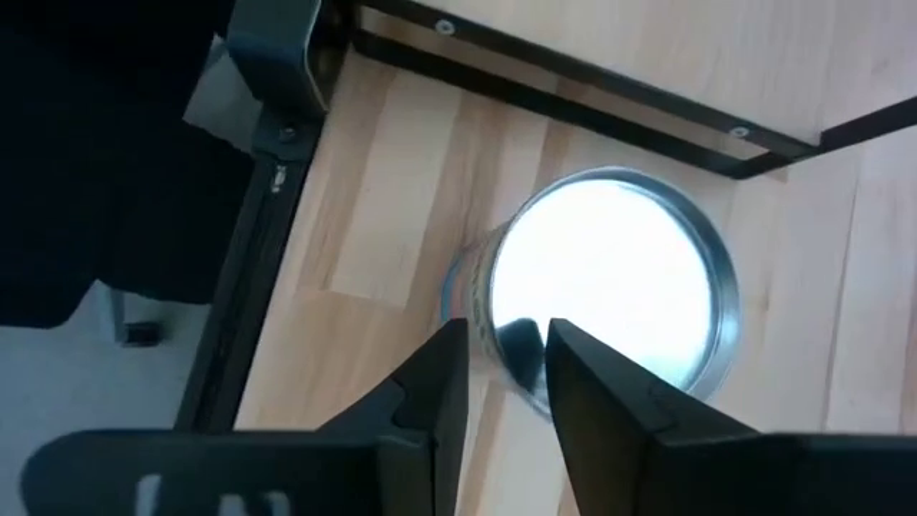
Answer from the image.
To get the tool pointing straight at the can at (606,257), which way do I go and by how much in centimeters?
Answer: Translate 2.4 centimeters to the right and 1.7 centimeters up.
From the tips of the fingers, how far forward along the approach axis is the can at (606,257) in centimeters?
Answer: Estimated 1.1 centimeters.
